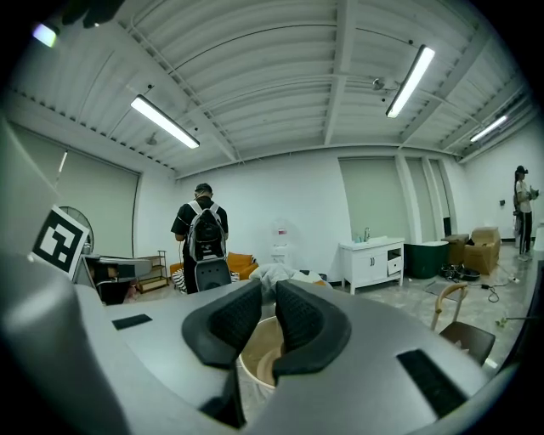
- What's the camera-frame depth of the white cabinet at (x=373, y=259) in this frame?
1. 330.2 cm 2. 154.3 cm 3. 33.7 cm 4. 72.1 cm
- 2
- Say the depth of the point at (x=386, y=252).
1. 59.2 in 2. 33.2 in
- 1
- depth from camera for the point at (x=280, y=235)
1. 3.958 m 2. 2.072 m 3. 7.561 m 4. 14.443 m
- 2
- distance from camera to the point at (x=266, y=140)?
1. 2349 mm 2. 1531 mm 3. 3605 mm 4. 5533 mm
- 1
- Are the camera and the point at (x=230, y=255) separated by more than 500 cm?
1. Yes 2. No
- 2
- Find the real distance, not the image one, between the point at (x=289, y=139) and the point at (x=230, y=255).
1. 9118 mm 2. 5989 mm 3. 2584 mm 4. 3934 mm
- 3
